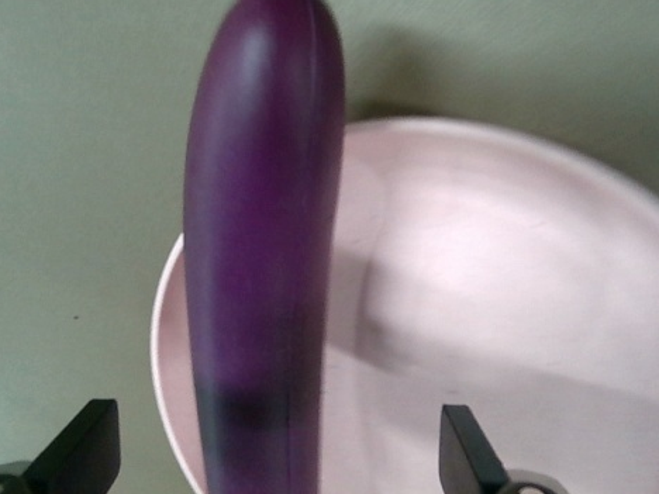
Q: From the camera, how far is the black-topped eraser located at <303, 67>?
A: not in this picture
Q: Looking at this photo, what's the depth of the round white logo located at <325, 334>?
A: not in this picture
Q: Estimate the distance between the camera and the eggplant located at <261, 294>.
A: 12.9 cm
